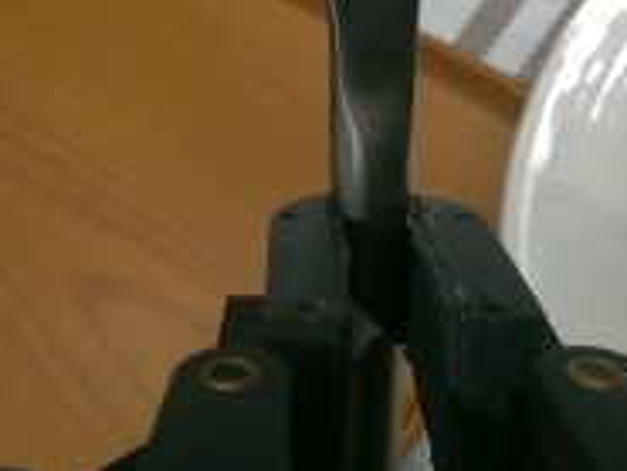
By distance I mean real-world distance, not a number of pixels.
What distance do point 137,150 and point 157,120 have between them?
12 mm

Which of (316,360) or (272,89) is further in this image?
(272,89)

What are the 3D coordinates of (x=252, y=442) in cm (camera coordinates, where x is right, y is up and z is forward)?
(-0.5, -1.6, 5.8)

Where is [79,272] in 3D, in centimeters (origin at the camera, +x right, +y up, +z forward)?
(-7.8, -1.2, 24.7)

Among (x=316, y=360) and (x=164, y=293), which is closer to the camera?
(x=316, y=360)

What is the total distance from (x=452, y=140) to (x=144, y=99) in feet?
0.359

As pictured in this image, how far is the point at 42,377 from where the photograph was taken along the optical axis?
244 millimetres

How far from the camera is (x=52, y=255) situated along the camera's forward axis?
25.3cm

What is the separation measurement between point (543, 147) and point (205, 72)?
0.124 meters

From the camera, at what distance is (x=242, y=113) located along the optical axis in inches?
9.37

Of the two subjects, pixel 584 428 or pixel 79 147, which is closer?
pixel 584 428

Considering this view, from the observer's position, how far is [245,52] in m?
0.243

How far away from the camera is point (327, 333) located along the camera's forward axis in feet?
0.228

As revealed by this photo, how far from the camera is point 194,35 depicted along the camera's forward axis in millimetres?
252

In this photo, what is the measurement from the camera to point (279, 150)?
229 millimetres

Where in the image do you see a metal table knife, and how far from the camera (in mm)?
[364, 11], 81 mm

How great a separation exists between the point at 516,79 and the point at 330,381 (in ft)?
0.534

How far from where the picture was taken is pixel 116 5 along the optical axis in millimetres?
269
